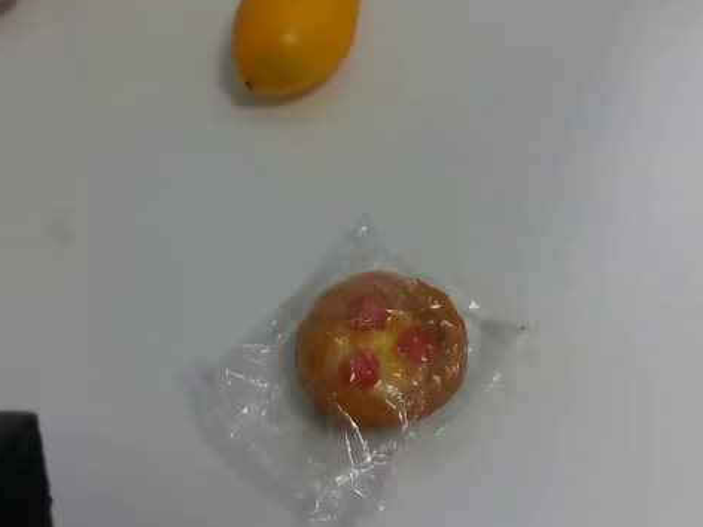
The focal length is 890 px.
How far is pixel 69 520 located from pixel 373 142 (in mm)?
236

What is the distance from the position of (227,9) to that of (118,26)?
0.06 meters

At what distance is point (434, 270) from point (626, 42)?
0.19 meters

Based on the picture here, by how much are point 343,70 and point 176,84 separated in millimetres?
94

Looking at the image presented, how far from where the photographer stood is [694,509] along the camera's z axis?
36.3 cm

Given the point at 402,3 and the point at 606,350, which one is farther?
the point at 402,3

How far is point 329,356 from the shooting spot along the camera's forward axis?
0.38m

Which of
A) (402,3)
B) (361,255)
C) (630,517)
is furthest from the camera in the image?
(402,3)

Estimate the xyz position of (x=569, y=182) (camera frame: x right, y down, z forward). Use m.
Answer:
(0.111, -0.041, 0.456)

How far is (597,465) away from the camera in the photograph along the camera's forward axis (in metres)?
0.37

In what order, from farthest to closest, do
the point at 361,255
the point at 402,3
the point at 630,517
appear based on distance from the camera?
1. the point at 402,3
2. the point at 361,255
3. the point at 630,517

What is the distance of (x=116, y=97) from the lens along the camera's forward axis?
0.50 m

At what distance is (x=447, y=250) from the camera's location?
0.44m

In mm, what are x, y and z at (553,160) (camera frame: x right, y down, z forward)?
(105, -54, 465)

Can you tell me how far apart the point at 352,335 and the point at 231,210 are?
4.38 inches

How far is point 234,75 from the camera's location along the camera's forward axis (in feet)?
1.67

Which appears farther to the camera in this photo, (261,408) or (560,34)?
(560,34)

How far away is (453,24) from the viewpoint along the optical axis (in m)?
0.53

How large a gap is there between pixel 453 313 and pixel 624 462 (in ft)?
0.31

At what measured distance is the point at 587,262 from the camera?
0.43 metres

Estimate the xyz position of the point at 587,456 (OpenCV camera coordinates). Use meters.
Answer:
(0.099, 0.081, 0.376)

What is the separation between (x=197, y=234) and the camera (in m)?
0.45

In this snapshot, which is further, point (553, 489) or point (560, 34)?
point (560, 34)
